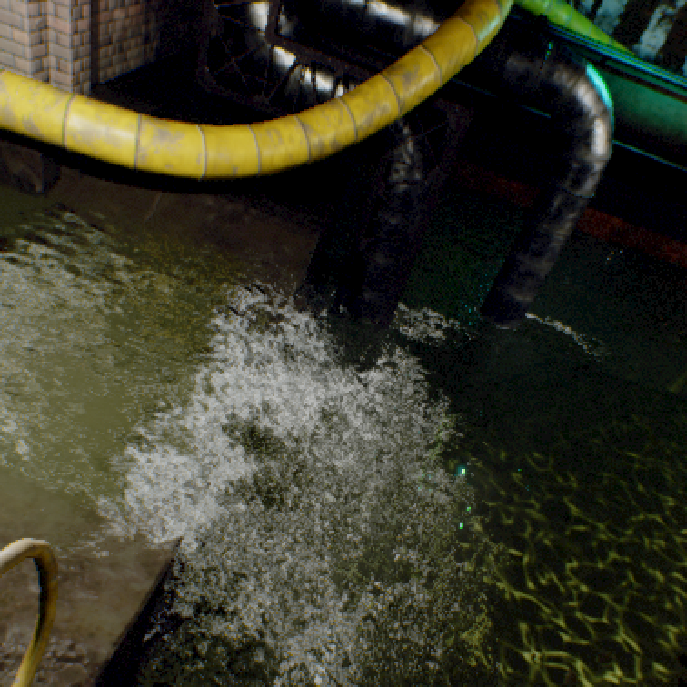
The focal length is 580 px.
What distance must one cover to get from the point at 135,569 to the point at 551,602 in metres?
9.08

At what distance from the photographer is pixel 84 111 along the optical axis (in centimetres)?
467

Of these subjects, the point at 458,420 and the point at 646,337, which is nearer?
the point at 458,420

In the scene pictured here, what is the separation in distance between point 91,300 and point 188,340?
77cm

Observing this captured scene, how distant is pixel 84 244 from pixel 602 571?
1039cm

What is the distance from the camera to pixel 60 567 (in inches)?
102

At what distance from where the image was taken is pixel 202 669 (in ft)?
21.4

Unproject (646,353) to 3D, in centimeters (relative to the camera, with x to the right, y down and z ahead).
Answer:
(750, 34, 1427)

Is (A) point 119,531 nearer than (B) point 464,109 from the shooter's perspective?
Yes

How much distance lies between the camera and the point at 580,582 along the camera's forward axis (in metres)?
10.3

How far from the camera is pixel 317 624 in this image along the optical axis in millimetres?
7907

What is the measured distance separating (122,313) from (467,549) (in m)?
7.93

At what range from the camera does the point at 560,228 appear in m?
7.56

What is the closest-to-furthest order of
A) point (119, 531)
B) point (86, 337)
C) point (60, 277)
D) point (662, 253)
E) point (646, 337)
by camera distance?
point (119, 531) → point (86, 337) → point (60, 277) → point (662, 253) → point (646, 337)

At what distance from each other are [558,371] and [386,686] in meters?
9.50

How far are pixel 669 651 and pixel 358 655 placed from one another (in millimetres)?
5794

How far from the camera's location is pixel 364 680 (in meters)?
7.50

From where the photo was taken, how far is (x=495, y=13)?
6.03 m

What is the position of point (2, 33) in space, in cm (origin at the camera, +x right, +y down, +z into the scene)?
(-251, -223, 471)

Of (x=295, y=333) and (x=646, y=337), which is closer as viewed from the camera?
(x=295, y=333)

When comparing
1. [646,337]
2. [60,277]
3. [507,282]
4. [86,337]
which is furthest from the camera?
[646,337]

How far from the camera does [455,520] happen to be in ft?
35.2

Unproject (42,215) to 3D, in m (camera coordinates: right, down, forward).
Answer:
(-2.51, -1.02, 5.13)
